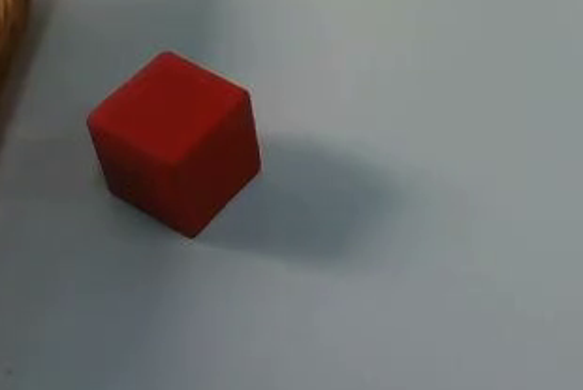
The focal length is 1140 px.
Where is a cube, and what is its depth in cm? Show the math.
Position in the image: (173, 144)
Edges: (123, 85), (234, 197)
Span in pixels = sqrt((234 - 123)^2 + (197 - 85)^2) = 158 px
True span: about 6.8 cm
Depth = focal length * true span / span in pixels = 1140 * 6.8 / 158 = 49.1 cm
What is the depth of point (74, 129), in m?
0.541
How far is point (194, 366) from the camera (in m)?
0.454
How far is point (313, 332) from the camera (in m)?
0.462
